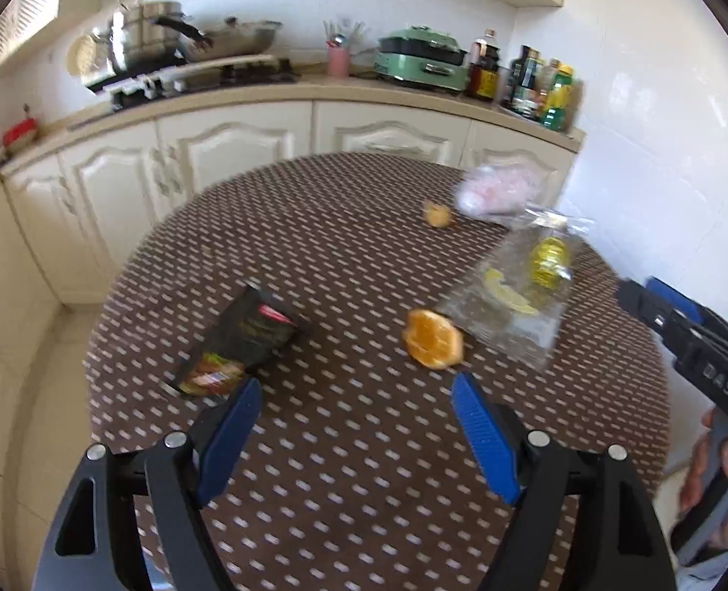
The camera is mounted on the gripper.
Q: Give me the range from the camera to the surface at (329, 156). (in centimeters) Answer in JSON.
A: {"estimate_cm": 42.8}
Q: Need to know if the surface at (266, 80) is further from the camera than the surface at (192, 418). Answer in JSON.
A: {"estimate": true}
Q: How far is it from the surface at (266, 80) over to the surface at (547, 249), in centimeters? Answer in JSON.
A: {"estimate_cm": 80.6}
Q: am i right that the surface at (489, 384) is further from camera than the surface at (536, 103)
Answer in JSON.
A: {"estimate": false}
